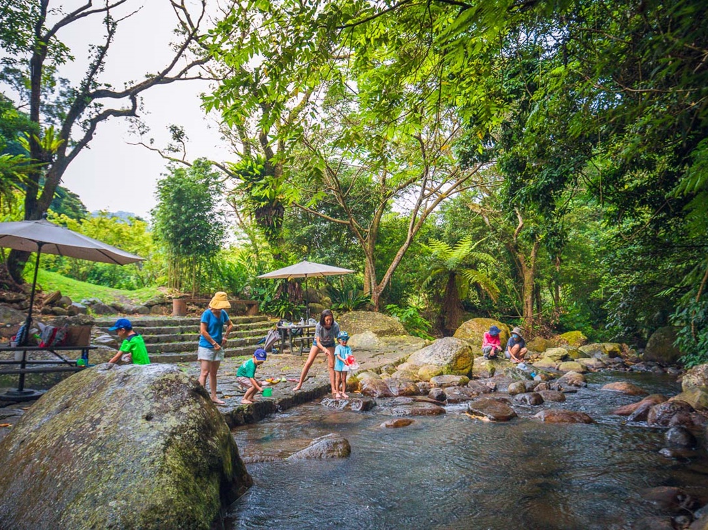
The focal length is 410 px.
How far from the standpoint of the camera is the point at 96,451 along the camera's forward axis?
2704 millimetres

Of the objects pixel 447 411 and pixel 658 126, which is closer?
pixel 658 126

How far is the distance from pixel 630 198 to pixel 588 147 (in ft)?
6.66

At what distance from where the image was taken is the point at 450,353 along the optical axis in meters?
9.50

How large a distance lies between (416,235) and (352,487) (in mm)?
16495

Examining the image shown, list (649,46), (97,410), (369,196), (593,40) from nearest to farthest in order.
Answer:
(649,46)
(97,410)
(593,40)
(369,196)

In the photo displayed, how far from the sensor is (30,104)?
12241 millimetres

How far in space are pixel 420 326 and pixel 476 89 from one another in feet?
47.4

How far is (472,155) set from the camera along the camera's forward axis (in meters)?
11.3

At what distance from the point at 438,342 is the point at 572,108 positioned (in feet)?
20.3

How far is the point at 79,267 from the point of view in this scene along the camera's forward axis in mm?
16818

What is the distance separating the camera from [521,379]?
903cm

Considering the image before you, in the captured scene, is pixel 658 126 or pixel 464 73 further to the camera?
pixel 464 73

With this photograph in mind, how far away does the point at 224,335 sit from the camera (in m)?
6.20

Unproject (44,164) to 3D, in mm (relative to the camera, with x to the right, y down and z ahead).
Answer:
(-8680, -2823, 11476)

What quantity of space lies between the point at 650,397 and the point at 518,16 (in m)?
6.86

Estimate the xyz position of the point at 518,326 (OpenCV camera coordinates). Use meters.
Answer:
(6.72, 2.53, 16.73)

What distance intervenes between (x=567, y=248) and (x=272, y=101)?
658 inches

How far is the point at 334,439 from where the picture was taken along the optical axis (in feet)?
15.9

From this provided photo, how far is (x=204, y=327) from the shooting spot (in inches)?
230

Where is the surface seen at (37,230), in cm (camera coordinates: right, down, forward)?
(-445, -48, 575)

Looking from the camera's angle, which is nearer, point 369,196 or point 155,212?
point 155,212

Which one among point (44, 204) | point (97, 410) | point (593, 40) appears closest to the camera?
point (97, 410)
